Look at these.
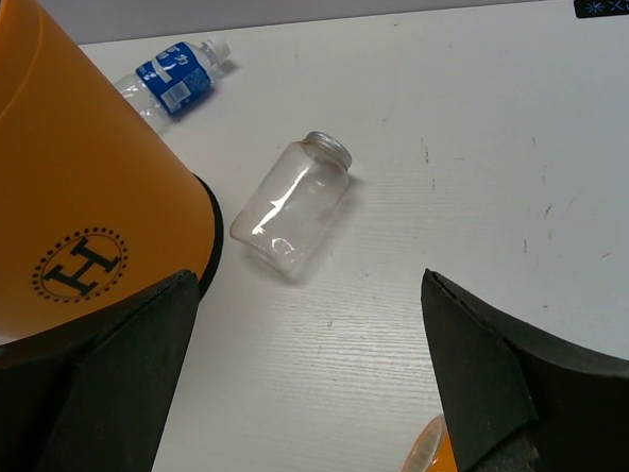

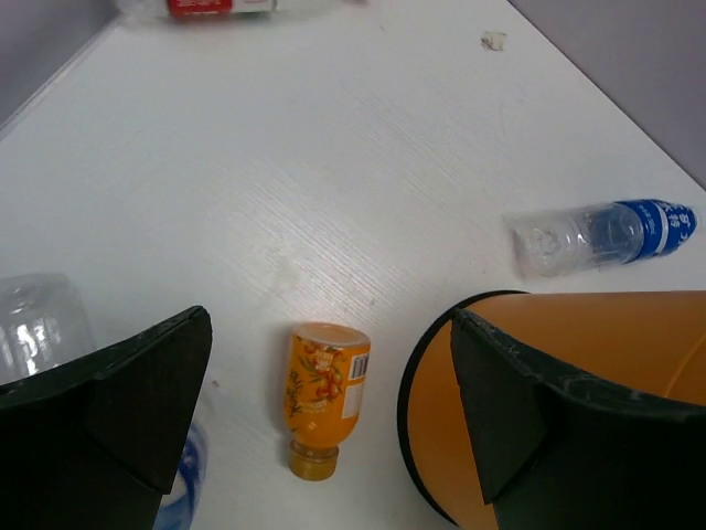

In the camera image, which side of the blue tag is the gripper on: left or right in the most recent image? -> Left.
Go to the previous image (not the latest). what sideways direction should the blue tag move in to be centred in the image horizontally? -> Right.
